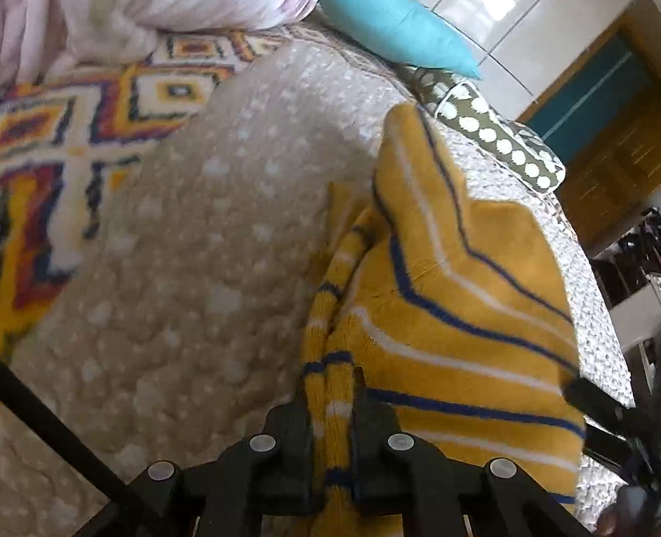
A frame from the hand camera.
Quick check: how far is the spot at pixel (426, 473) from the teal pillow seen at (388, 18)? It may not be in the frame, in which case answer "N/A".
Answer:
~67.6cm
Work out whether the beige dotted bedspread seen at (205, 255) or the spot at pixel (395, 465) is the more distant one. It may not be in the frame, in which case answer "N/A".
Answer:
the beige dotted bedspread seen at (205, 255)
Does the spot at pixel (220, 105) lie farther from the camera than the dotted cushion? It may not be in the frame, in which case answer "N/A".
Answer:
no
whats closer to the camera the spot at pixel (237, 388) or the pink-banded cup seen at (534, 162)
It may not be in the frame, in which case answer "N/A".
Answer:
N/A
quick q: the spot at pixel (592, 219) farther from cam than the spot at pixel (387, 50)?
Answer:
yes
